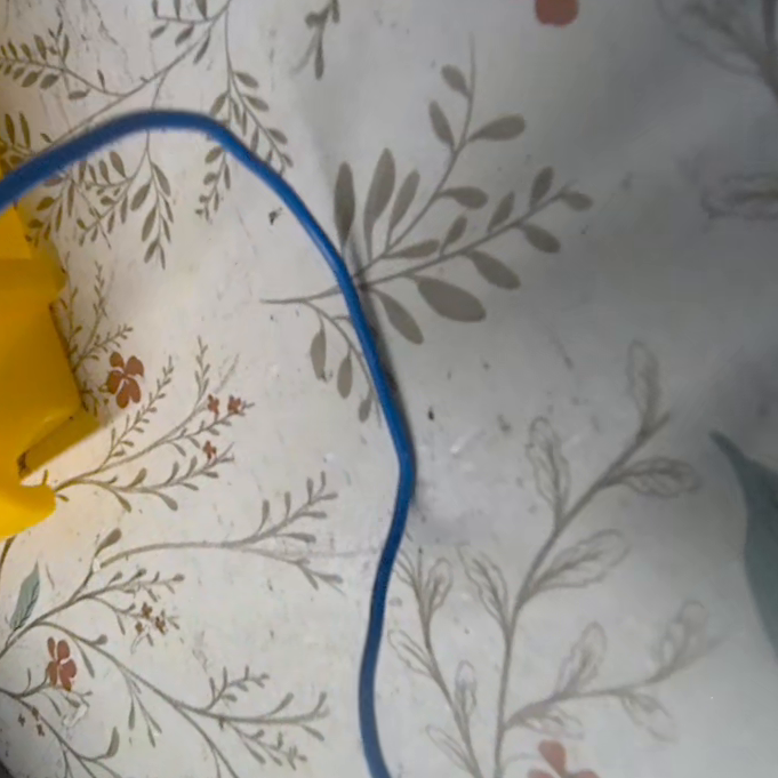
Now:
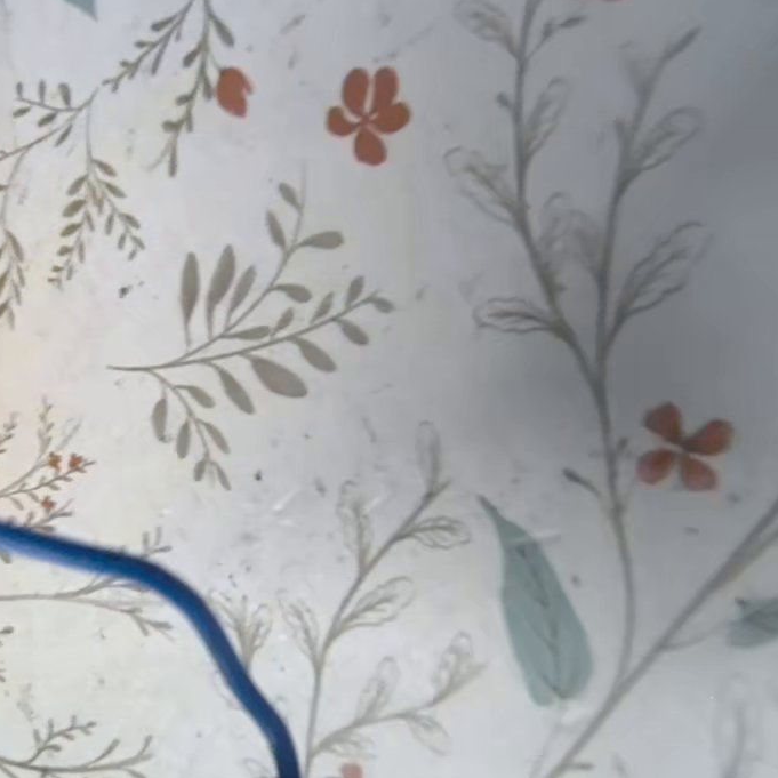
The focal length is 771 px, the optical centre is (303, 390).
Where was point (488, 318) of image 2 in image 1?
[723, 203]
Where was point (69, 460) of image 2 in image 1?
[227, 403]
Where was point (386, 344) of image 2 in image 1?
[583, 249]
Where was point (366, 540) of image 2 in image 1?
[563, 487]
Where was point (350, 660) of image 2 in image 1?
[546, 625]
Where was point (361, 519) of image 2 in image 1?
[557, 461]
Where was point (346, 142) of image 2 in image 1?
[525, 1]
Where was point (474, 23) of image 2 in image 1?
out of view
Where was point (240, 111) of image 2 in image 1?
out of view
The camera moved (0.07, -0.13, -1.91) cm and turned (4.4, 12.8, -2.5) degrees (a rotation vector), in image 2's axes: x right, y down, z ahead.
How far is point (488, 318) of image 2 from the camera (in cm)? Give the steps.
Same point in image 1: (723, 203)
Lens distortion: small, but non-square pixels can throw off triangulation
Depth ≈ 13.9 cm
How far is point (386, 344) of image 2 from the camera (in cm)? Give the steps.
Same point in image 1: (583, 249)
Lens distortion: small, but non-square pixels can throw off triangulation
Depth ≈ 14.7 cm
